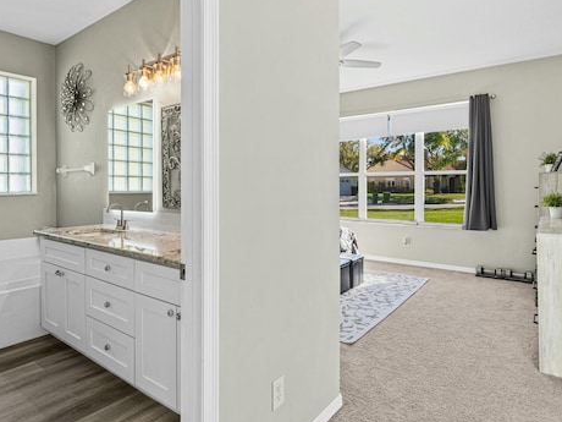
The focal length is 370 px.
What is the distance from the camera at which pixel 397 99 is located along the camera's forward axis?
549 centimetres

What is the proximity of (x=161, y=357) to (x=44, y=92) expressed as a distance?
3585 millimetres

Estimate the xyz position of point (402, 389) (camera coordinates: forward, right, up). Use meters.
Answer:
(2.15, 0.71, -1.04)

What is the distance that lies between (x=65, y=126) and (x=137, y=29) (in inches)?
60.4

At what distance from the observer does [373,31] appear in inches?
147

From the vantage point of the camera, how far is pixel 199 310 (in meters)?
1.22

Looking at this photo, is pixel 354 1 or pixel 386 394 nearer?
pixel 386 394

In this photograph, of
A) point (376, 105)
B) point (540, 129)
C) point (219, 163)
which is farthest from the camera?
point (376, 105)

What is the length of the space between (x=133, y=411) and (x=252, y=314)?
1.13 meters

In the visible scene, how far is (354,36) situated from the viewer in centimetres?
389

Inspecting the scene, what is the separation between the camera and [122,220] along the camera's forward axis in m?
3.15

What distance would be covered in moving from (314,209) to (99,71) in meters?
2.93

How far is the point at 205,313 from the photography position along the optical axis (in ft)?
3.99

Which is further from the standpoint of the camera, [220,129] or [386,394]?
[386,394]

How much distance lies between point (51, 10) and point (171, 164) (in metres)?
1.92

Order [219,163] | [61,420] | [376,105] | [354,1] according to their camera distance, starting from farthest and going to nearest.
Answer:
[376,105]
[354,1]
[61,420]
[219,163]

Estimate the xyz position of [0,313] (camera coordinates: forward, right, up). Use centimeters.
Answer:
(278, -206, -75)

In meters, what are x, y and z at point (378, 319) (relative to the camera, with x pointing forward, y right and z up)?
(3.22, 0.85, -0.95)

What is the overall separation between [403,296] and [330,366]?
7.34 feet

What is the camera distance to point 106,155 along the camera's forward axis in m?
3.50

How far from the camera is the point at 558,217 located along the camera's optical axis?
10.3 ft

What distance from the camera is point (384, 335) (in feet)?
9.55
